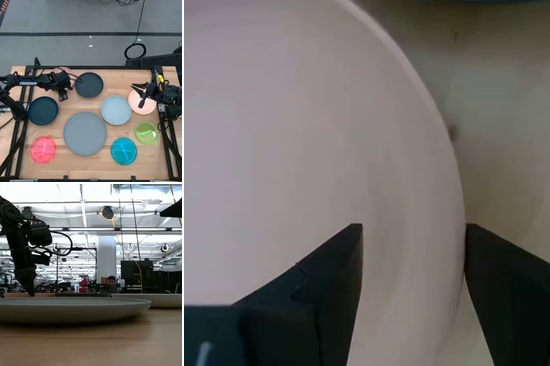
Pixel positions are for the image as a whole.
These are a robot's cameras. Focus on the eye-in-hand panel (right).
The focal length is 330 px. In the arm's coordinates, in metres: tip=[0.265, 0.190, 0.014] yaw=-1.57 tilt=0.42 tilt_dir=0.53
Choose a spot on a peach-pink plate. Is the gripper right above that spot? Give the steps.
Peach-pink plate: pixel (210, 153)
Where the gripper would land: (420, 237)
Error right in the image ≈ -0.093 m
Error up in the image ≈ 0.035 m
Image right, in the arm's axes = (cos(yaw), sin(yaw)) = (cos(-1.57), sin(-1.57)) = (0.001, -1.000)
Image up, in the arm's axes = (-sin(yaw), cos(yaw)) = (1.000, 0.001)
Move = error right × image right + error up × image up = -0.093 × (0.001, -1.000) + 0.035 × (1.000, 0.001) = (0.035, 0.093) m
Target = tip + move = (0.265, 0.190) + (0.035, 0.093) = (0.300, 0.283) m
Distance to move = √(0.035² + 0.093²) = 0.099 m
Lined up (within 0.02 m)? 0.099 ≥ 0.02, so no
